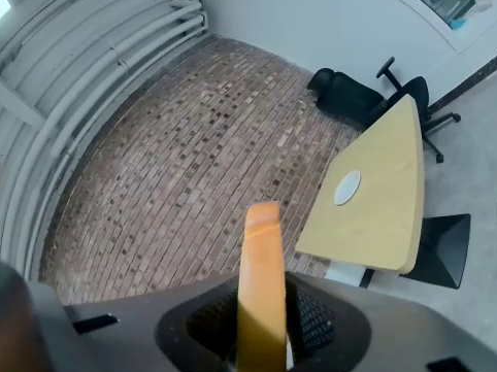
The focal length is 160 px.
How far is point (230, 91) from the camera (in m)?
1.172
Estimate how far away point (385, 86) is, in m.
1.046
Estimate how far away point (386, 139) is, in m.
0.451
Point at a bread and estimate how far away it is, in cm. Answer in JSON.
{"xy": [262, 323], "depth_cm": 7.1}
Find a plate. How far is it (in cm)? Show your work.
Pixel: (348, 187)
Opposite edges: (335, 205), (358, 170)
Apparent size = sqrt((358 - 335)^2 + (205 - 170)^2) = 42 px
Real size: about 16.3 cm
Distance from the camera = focal length * real size / apparent size = 160 * 16.3 / 42 = 62.1 cm
